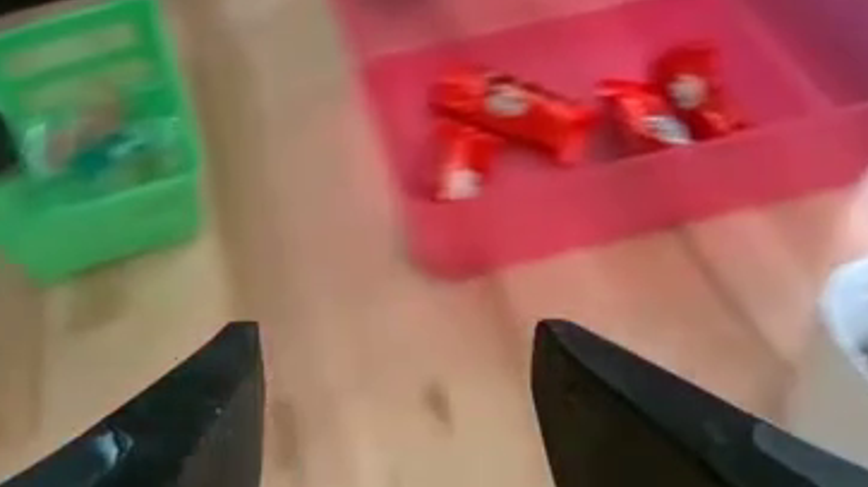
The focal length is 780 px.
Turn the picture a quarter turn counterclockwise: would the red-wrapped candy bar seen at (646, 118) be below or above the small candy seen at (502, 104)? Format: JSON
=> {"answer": "above"}
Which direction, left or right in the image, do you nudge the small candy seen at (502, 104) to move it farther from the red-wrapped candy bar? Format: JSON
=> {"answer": "left"}
